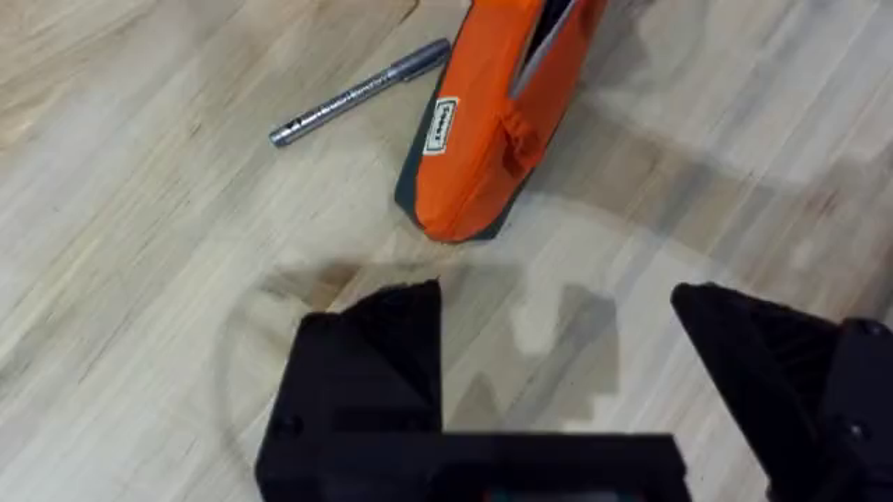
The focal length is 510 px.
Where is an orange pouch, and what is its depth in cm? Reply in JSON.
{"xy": [497, 126], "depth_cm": 27.0}
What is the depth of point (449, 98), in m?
0.31
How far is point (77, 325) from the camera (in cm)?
32.3
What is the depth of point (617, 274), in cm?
36.3
